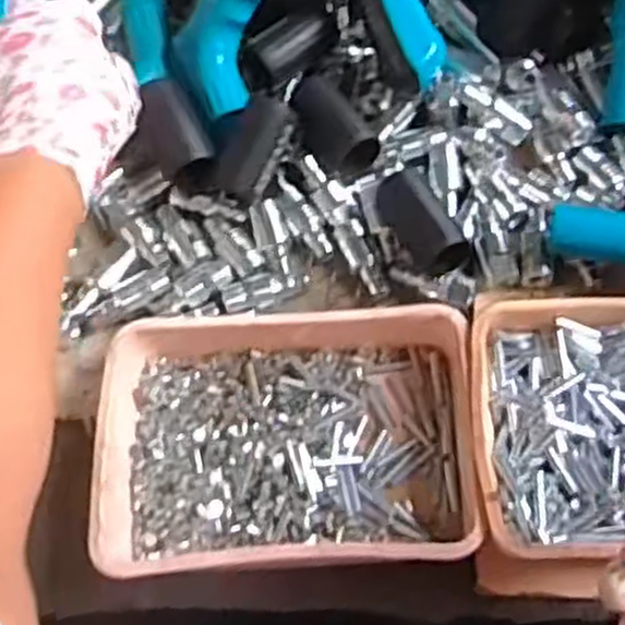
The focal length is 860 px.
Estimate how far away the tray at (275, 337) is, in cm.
46.8
